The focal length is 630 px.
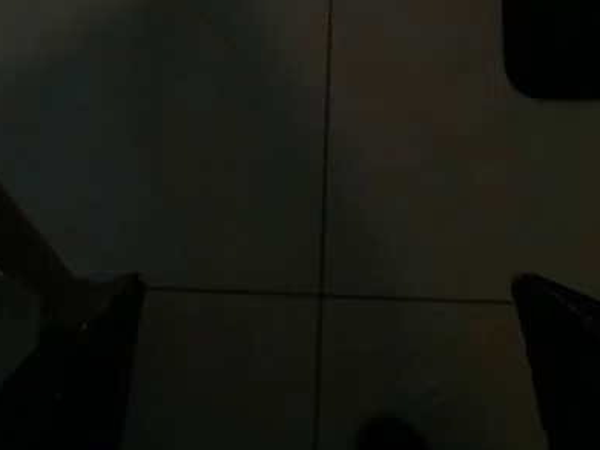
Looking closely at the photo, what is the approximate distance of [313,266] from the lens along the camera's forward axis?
2.311ft

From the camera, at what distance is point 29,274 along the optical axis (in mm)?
513

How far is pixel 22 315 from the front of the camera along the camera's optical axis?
0.602 meters

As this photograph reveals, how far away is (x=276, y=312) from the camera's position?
697 mm

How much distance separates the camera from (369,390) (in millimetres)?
673

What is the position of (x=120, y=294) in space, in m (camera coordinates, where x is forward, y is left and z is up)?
(0.102, 0.029, -0.011)

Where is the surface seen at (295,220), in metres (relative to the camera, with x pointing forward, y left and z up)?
(0.716, 0.005, 0.005)

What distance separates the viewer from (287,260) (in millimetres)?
708

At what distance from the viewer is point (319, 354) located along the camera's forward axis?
685 mm

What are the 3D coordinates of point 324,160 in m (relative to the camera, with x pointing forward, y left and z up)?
(0.728, -0.028, 0.075)

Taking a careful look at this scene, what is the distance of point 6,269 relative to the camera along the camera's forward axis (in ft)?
1.617

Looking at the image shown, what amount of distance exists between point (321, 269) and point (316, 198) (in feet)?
0.267

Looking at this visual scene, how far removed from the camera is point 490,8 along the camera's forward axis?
2.463ft

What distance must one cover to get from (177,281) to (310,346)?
0.167 metres
